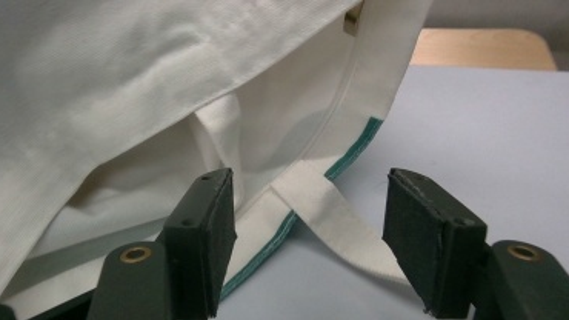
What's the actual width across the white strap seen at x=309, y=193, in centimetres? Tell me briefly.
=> Roughly 2.1 cm.
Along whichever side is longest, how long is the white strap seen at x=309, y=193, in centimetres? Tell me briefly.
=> Estimated 7.6 cm.
